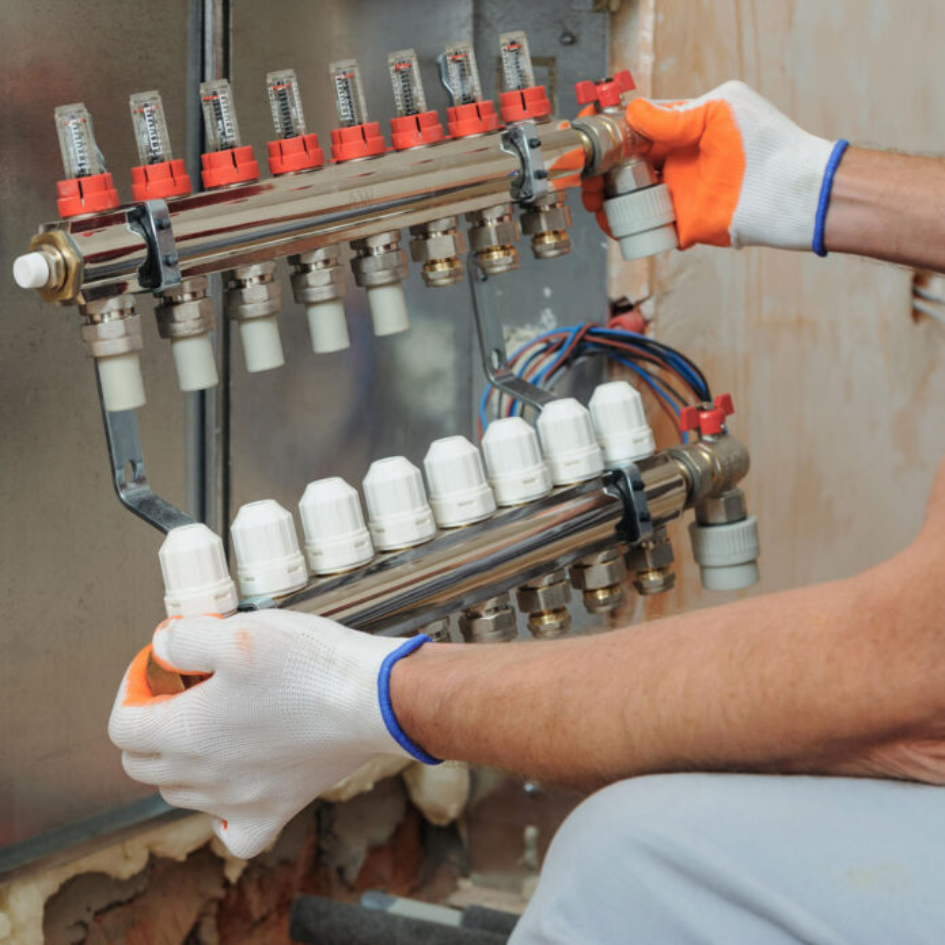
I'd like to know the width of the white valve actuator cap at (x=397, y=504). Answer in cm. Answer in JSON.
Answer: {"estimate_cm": 3.6}
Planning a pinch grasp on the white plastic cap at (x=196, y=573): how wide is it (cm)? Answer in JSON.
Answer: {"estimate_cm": 3.7}
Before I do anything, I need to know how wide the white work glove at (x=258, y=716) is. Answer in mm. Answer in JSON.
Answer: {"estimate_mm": 127}
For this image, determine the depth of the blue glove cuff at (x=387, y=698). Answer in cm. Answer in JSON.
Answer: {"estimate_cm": 105.4}
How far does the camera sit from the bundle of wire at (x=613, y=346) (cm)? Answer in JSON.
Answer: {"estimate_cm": 153.0}
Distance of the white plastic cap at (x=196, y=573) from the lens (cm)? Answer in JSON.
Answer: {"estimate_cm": 109.0}
